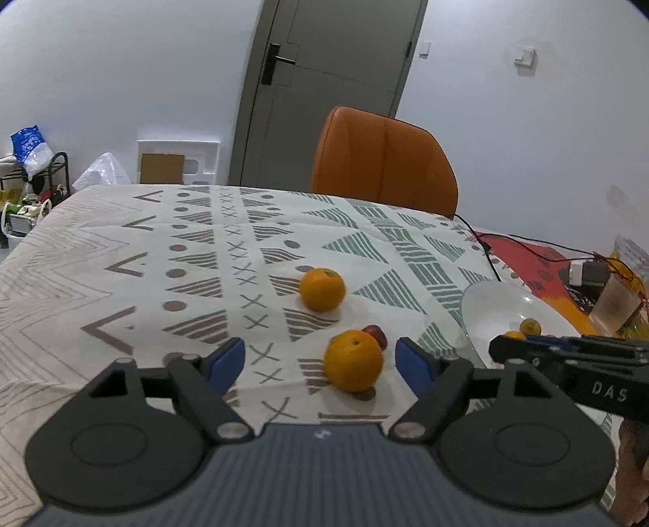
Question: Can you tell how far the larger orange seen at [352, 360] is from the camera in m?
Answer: 0.183 meters

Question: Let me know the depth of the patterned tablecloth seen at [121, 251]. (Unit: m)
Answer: 0.252 meters

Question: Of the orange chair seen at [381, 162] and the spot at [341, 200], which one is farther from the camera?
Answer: The orange chair seen at [381, 162]

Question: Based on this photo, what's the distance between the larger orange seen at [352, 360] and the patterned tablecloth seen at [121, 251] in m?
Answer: 0.241 meters

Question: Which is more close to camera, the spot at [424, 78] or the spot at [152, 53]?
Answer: The spot at [152, 53]

